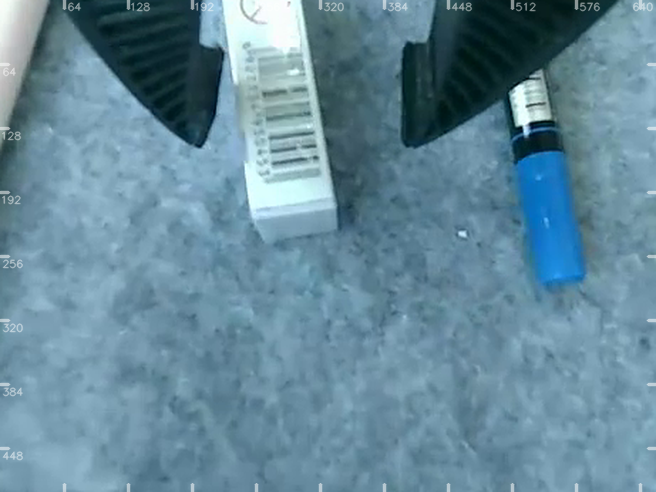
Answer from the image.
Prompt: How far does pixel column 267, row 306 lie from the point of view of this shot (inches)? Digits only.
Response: 5.0

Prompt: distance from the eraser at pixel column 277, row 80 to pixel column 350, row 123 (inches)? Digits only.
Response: 0.8

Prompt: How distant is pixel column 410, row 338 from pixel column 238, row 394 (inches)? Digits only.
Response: 1.4

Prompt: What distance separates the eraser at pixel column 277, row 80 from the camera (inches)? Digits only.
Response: 4.9

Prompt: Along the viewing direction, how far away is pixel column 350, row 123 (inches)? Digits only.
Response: 5.4

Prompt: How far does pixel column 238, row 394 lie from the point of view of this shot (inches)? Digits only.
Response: 4.9

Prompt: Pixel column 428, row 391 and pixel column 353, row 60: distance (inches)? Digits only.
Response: 2.9

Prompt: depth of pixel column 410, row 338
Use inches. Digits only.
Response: 4.9

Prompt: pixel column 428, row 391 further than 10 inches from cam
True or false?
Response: false

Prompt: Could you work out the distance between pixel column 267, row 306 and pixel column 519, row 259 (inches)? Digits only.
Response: 2.0

